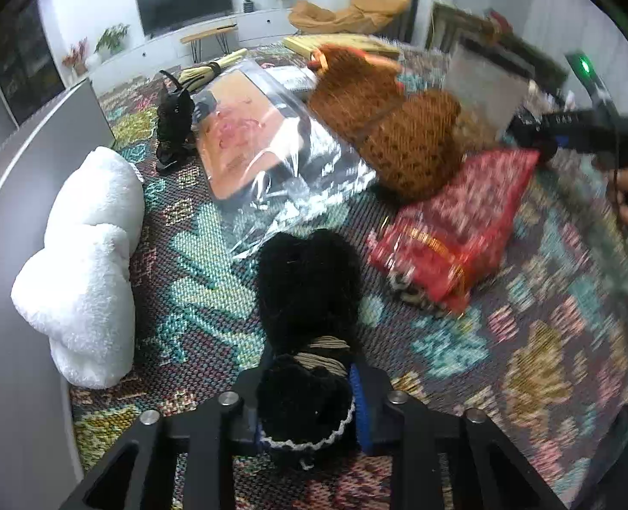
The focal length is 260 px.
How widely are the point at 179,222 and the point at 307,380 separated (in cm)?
15.8

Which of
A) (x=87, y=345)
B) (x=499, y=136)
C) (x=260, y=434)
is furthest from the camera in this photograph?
(x=499, y=136)

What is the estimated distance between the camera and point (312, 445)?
2.62 inches

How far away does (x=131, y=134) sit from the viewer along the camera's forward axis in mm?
260

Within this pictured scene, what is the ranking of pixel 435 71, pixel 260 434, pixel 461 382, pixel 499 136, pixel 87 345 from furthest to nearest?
pixel 435 71 → pixel 499 136 → pixel 461 382 → pixel 87 345 → pixel 260 434

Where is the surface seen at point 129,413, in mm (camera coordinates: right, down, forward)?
(-115, 94, 112)

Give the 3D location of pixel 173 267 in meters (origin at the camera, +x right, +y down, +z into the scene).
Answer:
(-0.096, 0.007, 0.164)

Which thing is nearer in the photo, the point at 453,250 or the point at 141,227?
the point at 453,250

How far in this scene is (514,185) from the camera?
0.131 meters

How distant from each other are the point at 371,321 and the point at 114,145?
36.0 centimetres

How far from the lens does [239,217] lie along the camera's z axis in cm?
18.3

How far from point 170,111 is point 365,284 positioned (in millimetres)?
226

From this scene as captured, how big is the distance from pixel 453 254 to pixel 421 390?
3.13 inches

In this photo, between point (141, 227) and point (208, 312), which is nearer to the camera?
point (208, 312)

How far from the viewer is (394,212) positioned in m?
0.190

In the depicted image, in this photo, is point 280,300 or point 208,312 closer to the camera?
point 280,300

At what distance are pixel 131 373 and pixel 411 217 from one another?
200 mm

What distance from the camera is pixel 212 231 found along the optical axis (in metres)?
0.179

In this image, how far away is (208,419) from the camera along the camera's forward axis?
6.1 cm

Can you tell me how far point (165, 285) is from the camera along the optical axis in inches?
6.18

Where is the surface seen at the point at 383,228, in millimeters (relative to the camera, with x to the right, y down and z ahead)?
(49, -19, 182)

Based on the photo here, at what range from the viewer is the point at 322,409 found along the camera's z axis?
0.075 meters

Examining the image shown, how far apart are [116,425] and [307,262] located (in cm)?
15.9
